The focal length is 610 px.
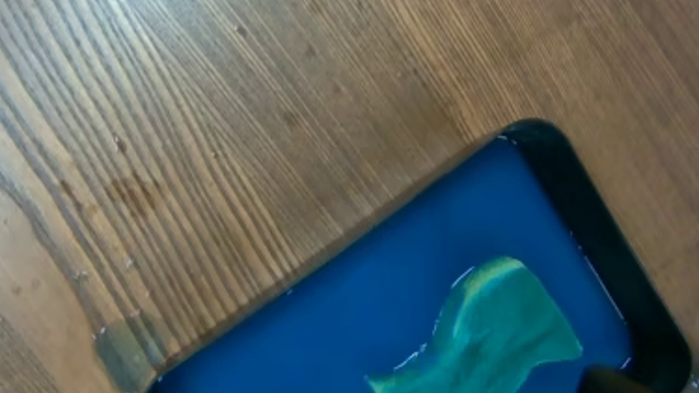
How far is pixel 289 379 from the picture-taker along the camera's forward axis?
34.6cm

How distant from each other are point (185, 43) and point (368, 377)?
21.6 centimetres

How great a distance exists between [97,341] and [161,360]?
3.6 cm

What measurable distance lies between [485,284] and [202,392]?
16.9 centimetres

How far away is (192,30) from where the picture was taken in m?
0.321

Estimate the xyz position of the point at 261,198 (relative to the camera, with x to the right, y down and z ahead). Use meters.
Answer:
(-0.050, 0.001, 0.337)

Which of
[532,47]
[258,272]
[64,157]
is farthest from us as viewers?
[532,47]

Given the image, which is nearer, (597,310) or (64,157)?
(64,157)

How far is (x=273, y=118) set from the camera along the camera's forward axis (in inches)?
13.22

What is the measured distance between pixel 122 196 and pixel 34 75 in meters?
0.079

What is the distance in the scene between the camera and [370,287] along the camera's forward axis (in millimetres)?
354

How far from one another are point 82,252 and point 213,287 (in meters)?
0.074

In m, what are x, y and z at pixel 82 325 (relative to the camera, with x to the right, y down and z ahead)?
(-0.146, 0.071, 0.317)

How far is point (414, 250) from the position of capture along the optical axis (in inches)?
14.15

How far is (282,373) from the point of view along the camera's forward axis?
0.345 metres

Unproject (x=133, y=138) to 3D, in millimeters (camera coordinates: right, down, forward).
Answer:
(-118, -31, 317)

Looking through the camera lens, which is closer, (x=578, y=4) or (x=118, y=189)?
(x=118, y=189)

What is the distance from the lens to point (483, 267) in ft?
1.192

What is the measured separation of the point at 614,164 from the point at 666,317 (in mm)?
93

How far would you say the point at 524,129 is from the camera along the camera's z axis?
0.348 metres

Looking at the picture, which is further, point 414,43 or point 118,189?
point 414,43

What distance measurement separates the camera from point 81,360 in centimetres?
31.8

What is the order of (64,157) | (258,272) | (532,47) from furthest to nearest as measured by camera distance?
1. (532,47)
2. (258,272)
3. (64,157)
